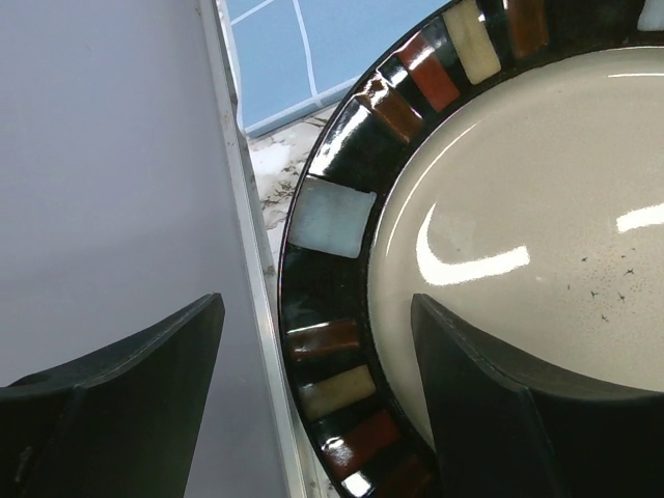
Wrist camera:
* **more remote of the spot at pixel [79, 341] and the spot at pixel [628, 378]:** The spot at pixel [79, 341].
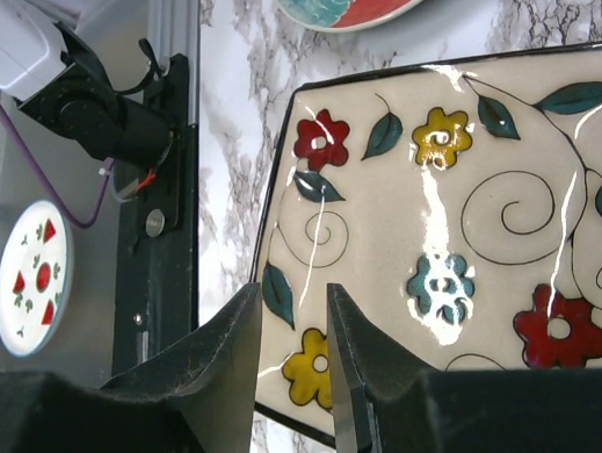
* **more remote of the spot at pixel [451, 361] and the spot at pixel [374, 27]:** The spot at pixel [374, 27].
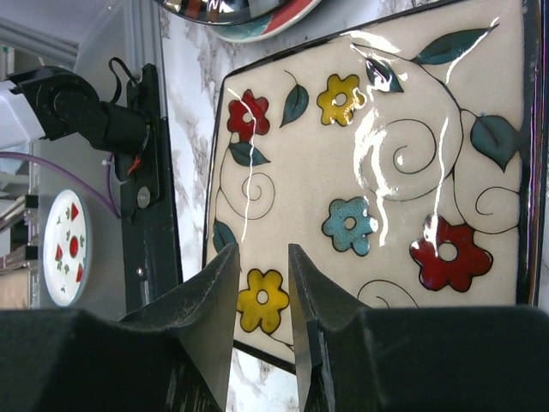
* **more remote of the spot at pixel [489, 221] and the spot at pixel [34, 245]:** The spot at pixel [34, 245].
